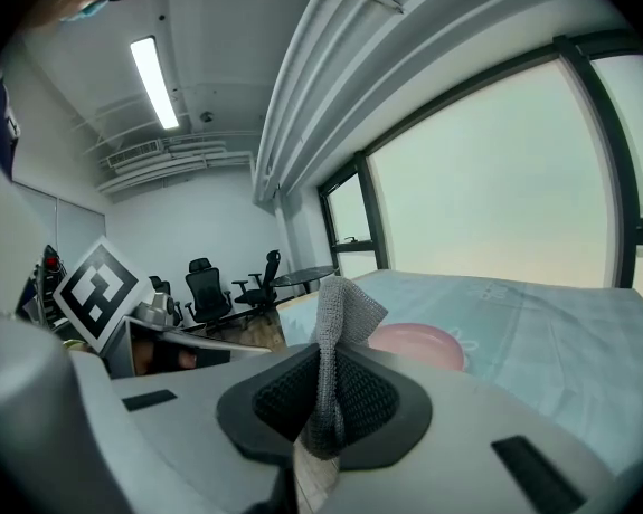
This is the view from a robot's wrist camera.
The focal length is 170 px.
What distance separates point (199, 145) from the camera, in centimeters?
In camera coordinates, point (199, 145) has a depth of 203.4 centimeters.
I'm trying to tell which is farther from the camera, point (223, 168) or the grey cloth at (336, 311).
Looking at point (223, 168) and the grey cloth at (336, 311), the one further back is point (223, 168).
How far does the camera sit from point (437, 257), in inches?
Point (437, 257) has a depth from the camera of 41.4 inches.
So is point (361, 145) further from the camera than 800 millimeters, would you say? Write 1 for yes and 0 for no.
1
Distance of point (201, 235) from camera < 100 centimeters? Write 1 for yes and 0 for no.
0
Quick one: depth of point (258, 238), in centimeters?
The depth of point (258, 238) is 284.3 centimeters.
